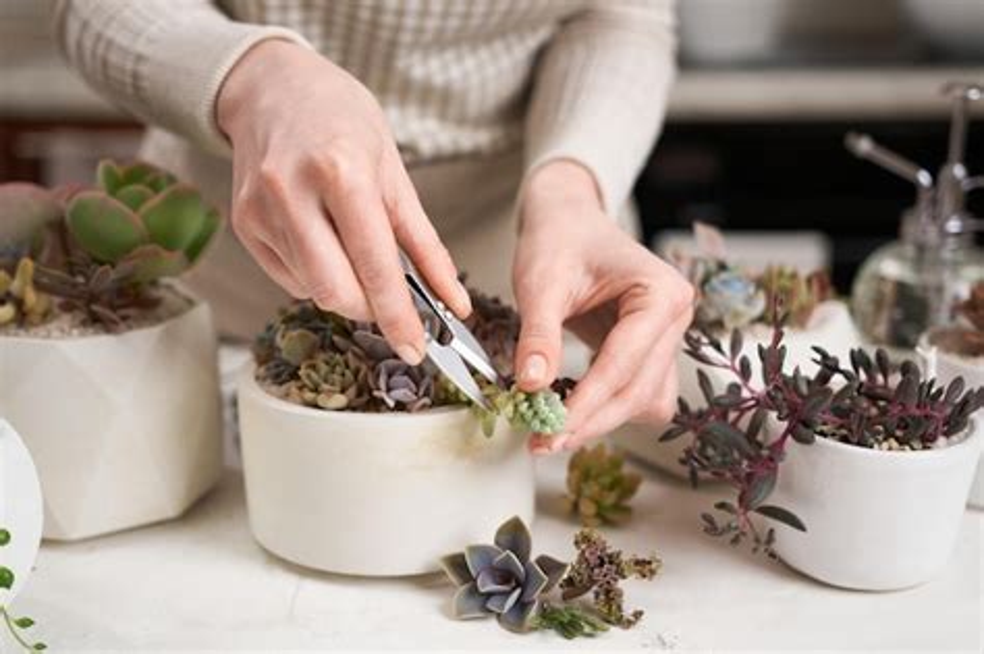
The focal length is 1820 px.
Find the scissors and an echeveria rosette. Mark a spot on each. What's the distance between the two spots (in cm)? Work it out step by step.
Scissors: at (449, 339), depth ~ 88.9 cm
Echeveria rosette: at (503, 578), depth ~ 88.7 cm
Difference across the image ~ 12.0 cm
Depth difference = 88.9 - 88.7 = 0.2 cm
Straight-line distance = sqrt(difference across the image**2 + depth difference**2) = sqrt(12.0**2 + 0.2**2) = 12.0 cm
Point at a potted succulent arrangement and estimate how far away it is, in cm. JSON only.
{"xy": [380, 443], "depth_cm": 88.9}
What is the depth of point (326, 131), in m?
0.858
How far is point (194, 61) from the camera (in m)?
0.982
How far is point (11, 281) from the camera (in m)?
0.943
